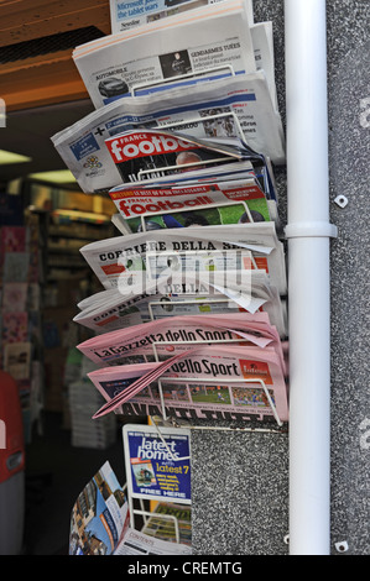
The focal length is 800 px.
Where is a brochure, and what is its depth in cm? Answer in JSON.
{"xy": [110, 523], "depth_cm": 127.7}
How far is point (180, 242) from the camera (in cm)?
112.1
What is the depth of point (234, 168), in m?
1.047
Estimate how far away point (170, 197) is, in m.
1.102
